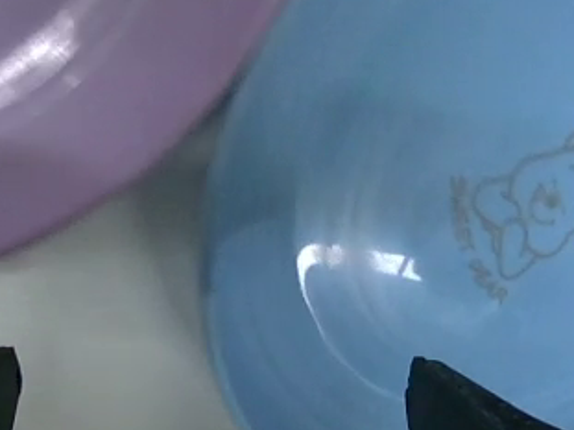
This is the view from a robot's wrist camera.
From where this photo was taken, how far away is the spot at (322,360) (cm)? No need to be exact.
21 centimeters
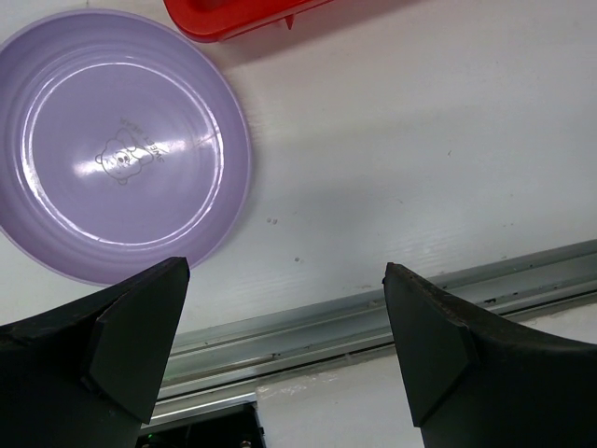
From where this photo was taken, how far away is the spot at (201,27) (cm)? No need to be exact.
21 centimeters
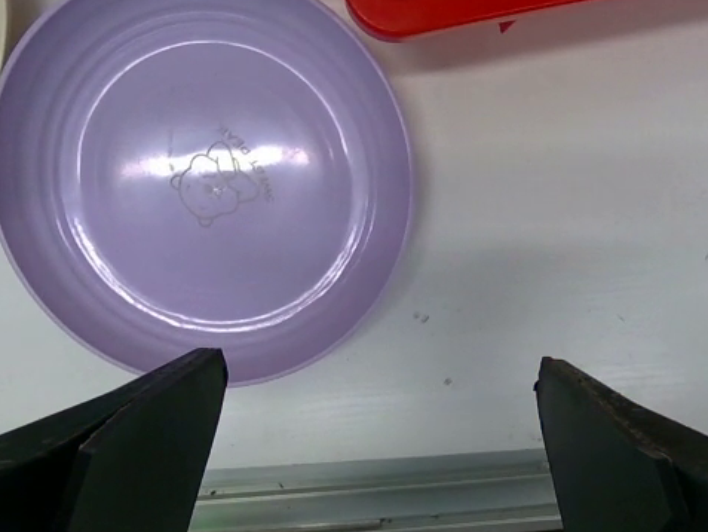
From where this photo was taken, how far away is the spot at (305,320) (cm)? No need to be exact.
31 centimeters
